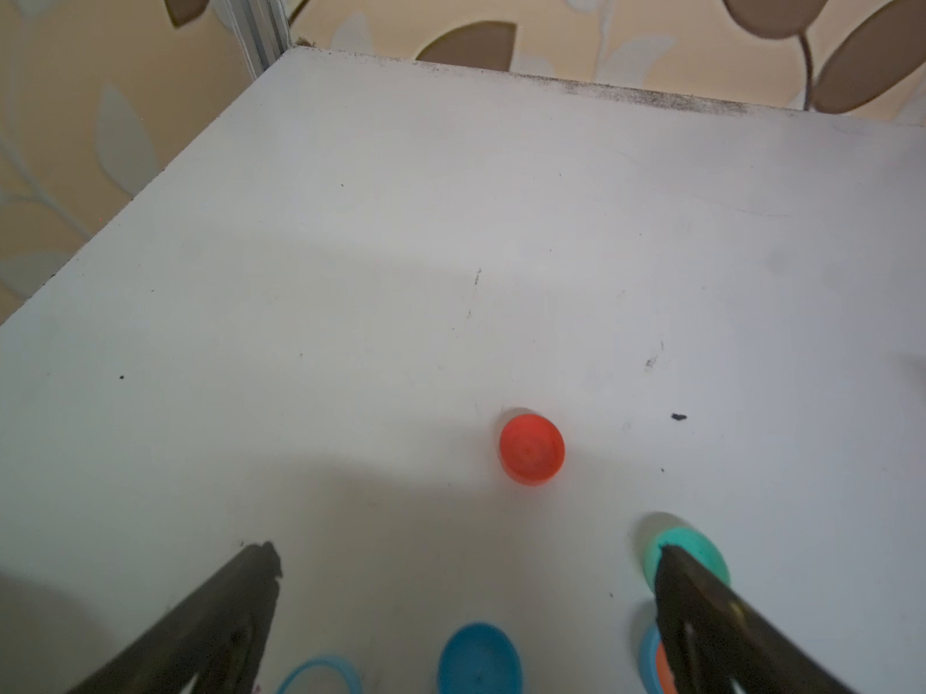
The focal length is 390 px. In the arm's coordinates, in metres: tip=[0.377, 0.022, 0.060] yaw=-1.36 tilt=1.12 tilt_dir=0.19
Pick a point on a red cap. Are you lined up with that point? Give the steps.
Red cap: pixel (533, 449)
Going straight down, the gripper lands at: (456, 591)
Error right in the picture ≈ 0.032 m
Error up in the picture ≈ 0.047 m
Picture right, in the arm's axes = (cos(yaw), sin(yaw)) = (cos(-1.36), sin(-1.36)) = (0.209, -0.978)
Picture up, in the arm's axes = (-sin(yaw), cos(yaw)) = (0.978, 0.209)
Move = error right · picture right + error up · picture up = 0.032 · (0.209, -0.978) + 0.047 · (0.978, 0.209) = (0.053, -0.021) m
Target = tip + move = (0.377, 0.022) + (0.053, -0.021) = (0.430, 0.001) m
Length of the move = √(0.053² + (-0.021)²) = 0.057 m
Lined up (within 0.02 m)? 0.057 ≥ 0.02, so no
